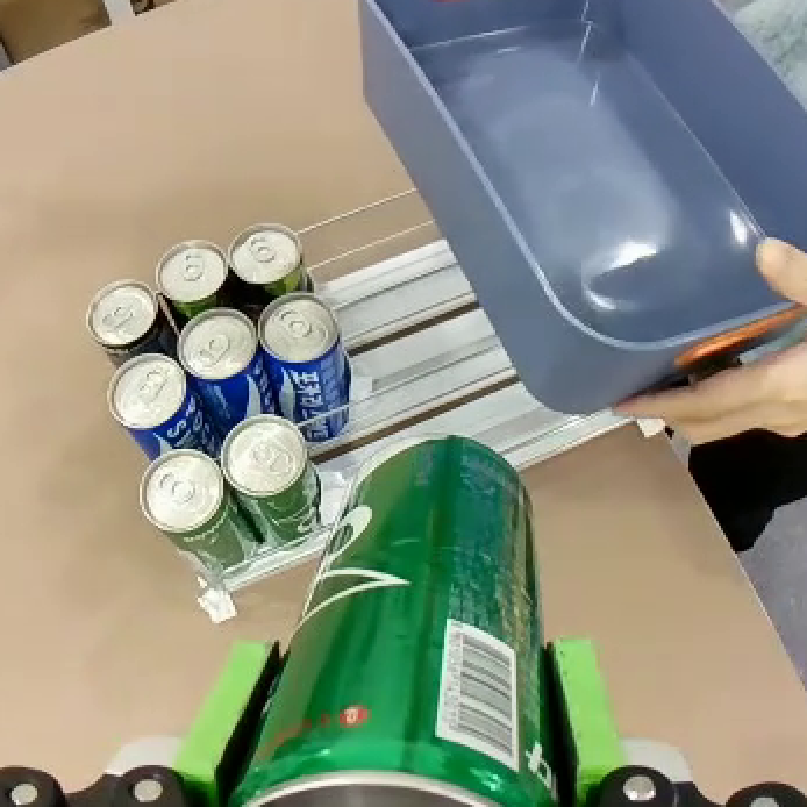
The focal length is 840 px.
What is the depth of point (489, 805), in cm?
9.2
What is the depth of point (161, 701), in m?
0.575
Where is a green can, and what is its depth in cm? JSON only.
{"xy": [187, 498], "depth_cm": 48.4}
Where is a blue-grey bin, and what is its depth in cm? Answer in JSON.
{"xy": [598, 140], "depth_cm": 49.9}
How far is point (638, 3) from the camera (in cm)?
48.0
